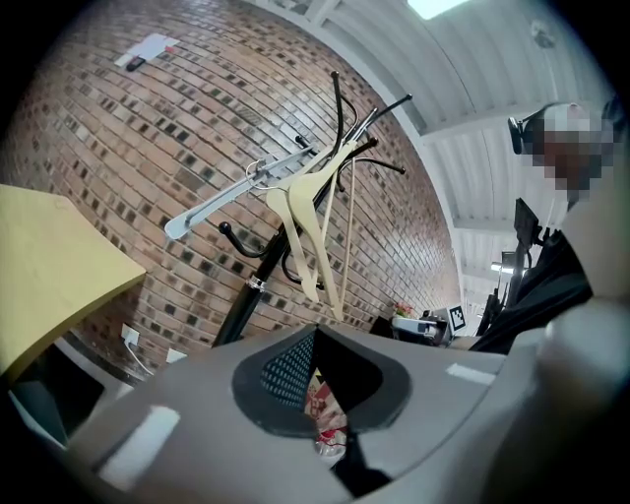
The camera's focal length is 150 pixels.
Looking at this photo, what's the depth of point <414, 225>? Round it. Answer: 113 centimetres, roughly.
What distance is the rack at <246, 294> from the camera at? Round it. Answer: 32 centimetres, roughly.
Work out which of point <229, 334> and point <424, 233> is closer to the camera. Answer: It looks like point <229, 334> is nearer.
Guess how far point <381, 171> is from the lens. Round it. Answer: 86 centimetres.
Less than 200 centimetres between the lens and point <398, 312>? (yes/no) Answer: Yes
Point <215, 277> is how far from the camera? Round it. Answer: It's roughly 51 centimetres from the lens.
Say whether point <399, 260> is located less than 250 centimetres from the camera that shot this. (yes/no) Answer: Yes
